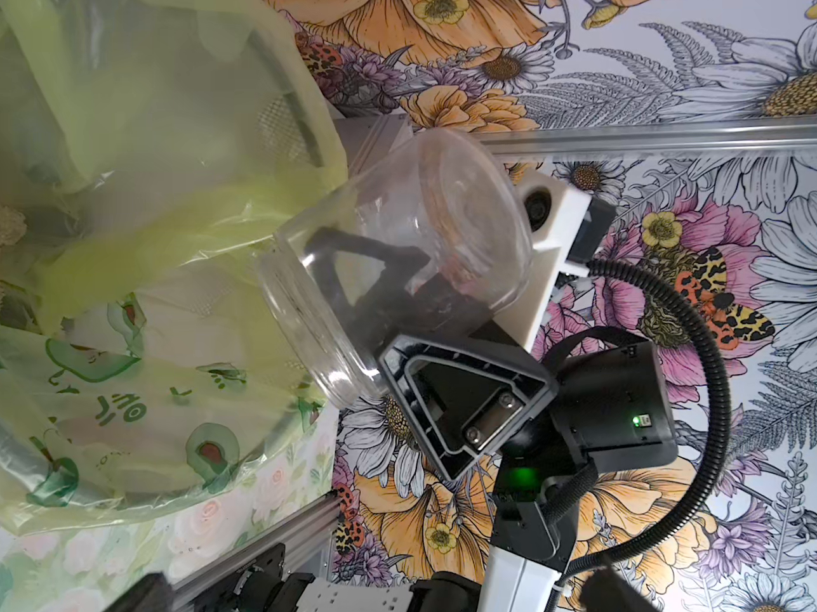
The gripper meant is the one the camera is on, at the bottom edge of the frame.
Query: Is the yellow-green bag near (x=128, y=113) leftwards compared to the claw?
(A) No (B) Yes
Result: (B)
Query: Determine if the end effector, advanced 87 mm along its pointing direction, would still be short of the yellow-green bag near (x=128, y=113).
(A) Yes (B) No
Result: (A)
